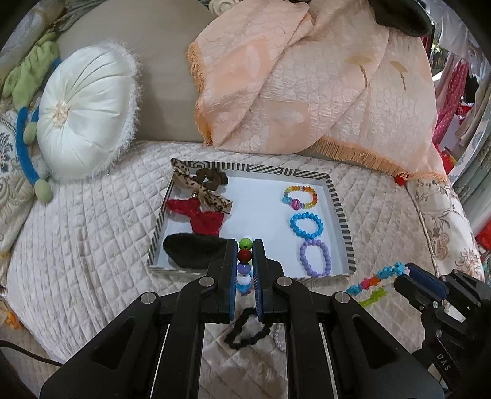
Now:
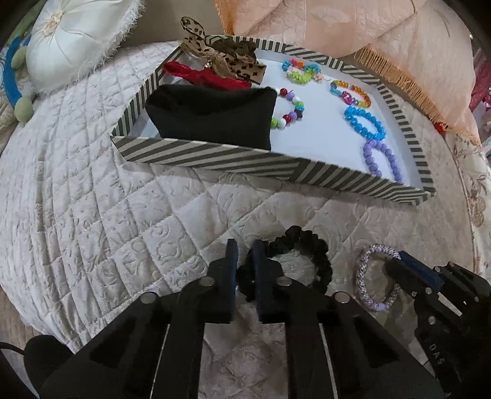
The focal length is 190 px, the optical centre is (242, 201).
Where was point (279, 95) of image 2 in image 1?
[243, 218]
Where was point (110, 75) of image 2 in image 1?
[121, 185]
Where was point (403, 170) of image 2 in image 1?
[336, 253]
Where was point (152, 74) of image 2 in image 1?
[159, 212]
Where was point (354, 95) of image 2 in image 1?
[302, 199]
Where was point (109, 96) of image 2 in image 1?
[126, 211]
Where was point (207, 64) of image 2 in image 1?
[194, 195]
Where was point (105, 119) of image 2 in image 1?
[128, 234]
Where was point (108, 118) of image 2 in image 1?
[131, 234]
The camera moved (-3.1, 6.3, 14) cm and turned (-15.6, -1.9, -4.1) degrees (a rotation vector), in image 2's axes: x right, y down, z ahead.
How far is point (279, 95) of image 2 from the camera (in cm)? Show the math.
Match in image 1: (243, 218)
Lens distortion: too large to triangulate
Estimated depth ≈ 19.8 cm
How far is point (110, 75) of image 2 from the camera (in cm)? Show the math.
Match in image 1: (121, 185)
Lens distortion: too large to triangulate
Estimated depth ≈ 21.3 cm
